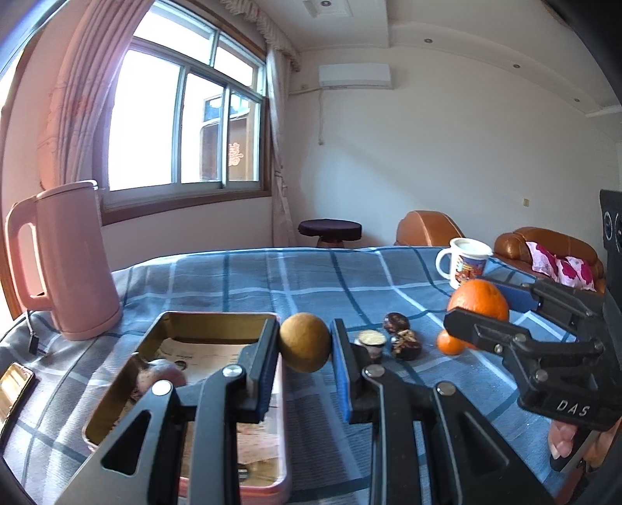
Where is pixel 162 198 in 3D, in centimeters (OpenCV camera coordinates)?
(-80.5, -38.3, 114.5)

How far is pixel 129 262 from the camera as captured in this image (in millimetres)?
963

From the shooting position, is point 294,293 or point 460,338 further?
point 294,293

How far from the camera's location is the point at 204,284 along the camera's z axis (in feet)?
1.26

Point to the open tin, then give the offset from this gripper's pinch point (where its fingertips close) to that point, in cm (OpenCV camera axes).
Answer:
(218,317), offset (-10.0, 2.6, 13.1)

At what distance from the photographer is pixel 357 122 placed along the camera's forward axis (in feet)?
7.11

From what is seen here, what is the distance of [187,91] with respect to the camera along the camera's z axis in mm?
1150

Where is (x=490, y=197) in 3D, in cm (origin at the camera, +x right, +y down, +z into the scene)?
(204.9, -75.5, 193.1)

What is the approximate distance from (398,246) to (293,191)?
7.451 feet

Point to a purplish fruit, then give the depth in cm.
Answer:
(163, 374), 16.1 cm

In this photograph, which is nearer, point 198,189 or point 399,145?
point 198,189

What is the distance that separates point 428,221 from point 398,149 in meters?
1.24

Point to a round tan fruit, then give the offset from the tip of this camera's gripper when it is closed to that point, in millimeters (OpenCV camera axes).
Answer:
(305, 337), offset (1, -3, -29)

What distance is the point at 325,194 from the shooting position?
252.7 cm

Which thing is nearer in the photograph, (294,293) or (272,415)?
(272,415)

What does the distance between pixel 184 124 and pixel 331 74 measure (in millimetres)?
1727

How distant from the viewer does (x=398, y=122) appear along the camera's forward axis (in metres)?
2.03

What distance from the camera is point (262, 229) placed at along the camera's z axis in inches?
90.67

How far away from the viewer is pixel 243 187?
2020mm

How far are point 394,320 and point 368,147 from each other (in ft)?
7.89
